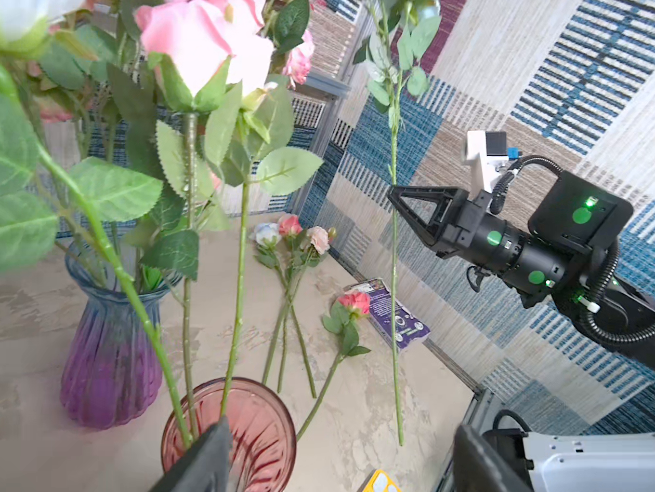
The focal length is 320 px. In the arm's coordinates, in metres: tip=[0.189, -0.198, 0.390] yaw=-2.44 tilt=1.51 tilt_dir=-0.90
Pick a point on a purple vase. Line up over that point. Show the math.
Purple vase: pixel (111, 378)
Spot straight below the gripper: below the image
Error right in the image ~ -0.150 m
Error up in the image ~ 0.192 m
Image right, in the arm's axes = (cos(yaw), sin(yaw)) = (cos(-2.44), sin(-2.44)) = (-0.764, -0.645)
Image up, in the arm's axes = (-sin(yaw), cos(yaw)) = (0.645, -0.764)
Move = error right * image right + error up * image up = -0.150 * (-0.764, -0.645) + 0.192 * (0.645, -0.764) = (0.238, -0.050) m
Goal = tip + move = (0.189, -0.198) + (0.238, -0.050) = (0.427, -0.248) m
Length of the move = sqrt(0.238**2 + (-0.050)**2) = 0.243 m
Lined up before the move (within 0.02 m)? 0.243 >= 0.02, so no
